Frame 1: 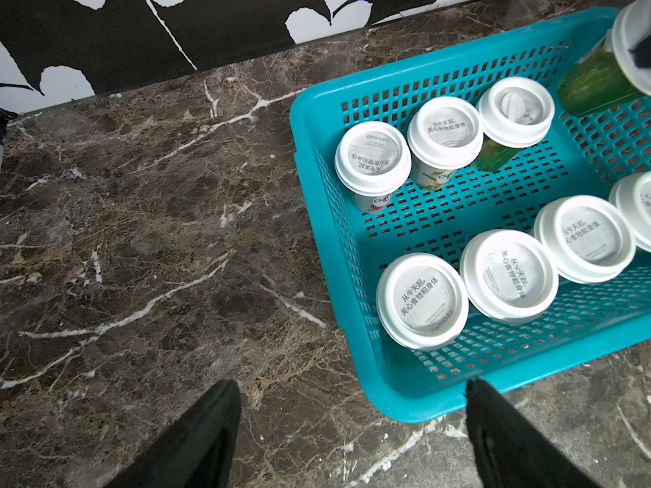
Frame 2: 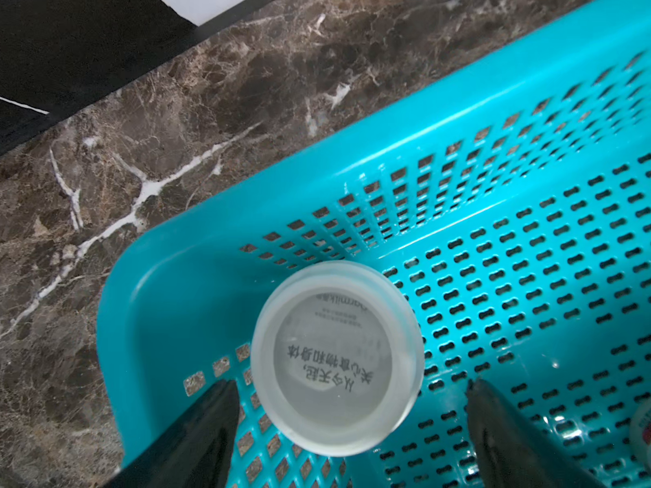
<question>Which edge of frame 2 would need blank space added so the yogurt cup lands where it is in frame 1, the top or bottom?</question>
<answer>bottom</answer>
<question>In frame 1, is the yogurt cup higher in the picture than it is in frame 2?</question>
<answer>yes</answer>
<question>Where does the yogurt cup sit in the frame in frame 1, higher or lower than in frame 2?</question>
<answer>higher</answer>
